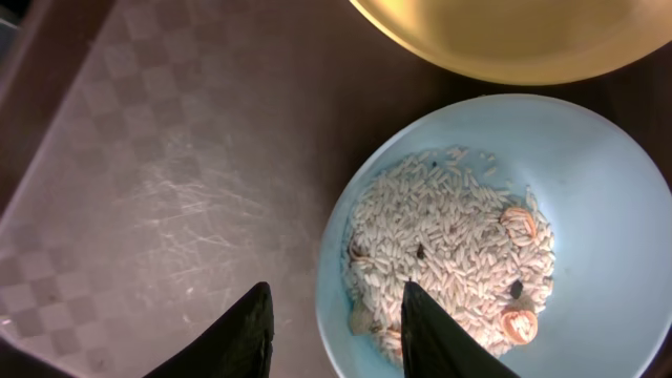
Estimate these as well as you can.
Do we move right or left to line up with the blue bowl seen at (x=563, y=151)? right
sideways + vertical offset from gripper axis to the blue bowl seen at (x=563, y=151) right: 8.7 cm, then up: 3.0 cm
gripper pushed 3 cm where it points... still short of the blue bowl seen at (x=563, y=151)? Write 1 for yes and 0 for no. 1
